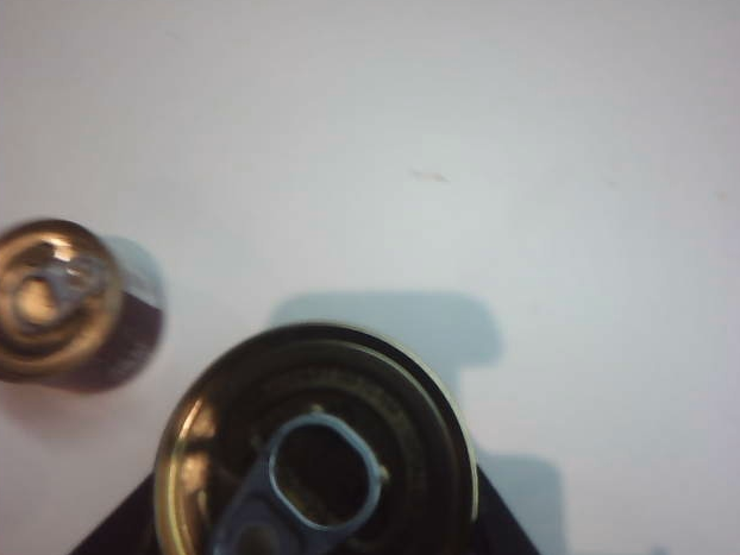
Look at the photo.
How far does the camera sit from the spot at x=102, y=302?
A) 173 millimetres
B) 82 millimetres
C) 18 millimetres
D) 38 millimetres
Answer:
A) 173 millimetres
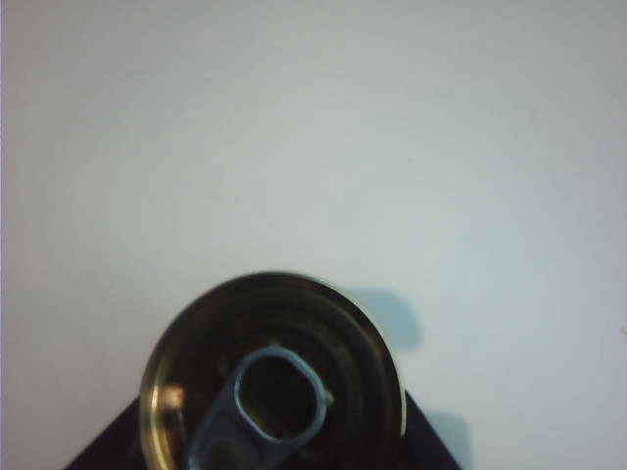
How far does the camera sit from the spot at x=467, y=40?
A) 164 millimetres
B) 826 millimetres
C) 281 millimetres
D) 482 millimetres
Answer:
C) 281 millimetres
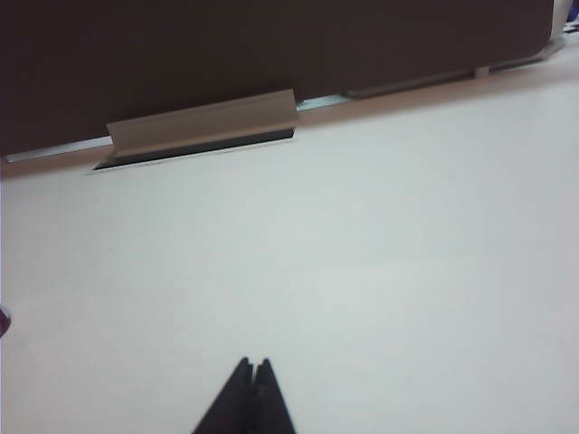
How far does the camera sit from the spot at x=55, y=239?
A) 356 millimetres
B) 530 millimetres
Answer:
B) 530 millimetres
